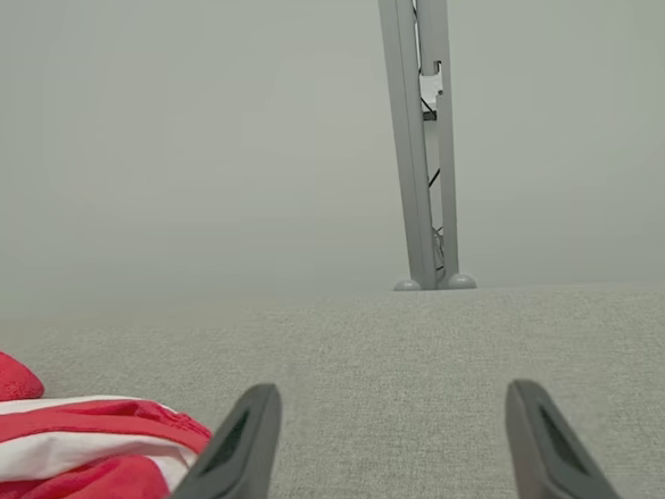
How much farther the surface at (172, 202) is than the surface at (566, 458) from the camera: 0.706 meters.
The camera depth at the surface at (426, 266) is 0.753 meters.
The surface at (628, 355) and the surface at (426, 266) are 0.435 meters apart.
In camera coordinates, the surface at (298, 184) has a depth of 0.738 meters.
The camera is separated from the surface at (628, 355) by 0.323 meters.
The surface at (314, 287) has a depth from the camera of 0.791 meters.
The 3D distance between the surface at (314, 287) and the surface at (298, 184) comes to 0.143 meters.
